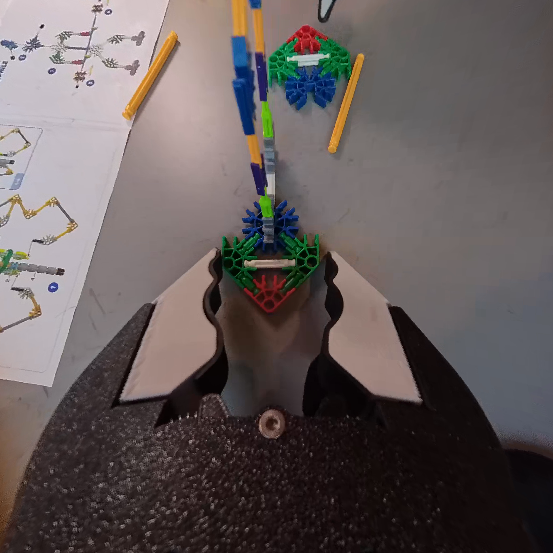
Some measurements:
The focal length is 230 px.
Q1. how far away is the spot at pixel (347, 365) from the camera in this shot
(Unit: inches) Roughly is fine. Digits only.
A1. 3

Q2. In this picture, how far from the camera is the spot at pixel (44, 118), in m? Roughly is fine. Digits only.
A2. 0.19

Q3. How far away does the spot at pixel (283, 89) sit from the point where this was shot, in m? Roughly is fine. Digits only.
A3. 0.18

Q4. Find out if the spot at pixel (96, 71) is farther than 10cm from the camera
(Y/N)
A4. Y.

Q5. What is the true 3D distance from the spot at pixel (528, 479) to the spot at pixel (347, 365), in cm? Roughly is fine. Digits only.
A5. 13

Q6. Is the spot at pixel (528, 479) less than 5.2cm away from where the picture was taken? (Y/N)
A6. N.

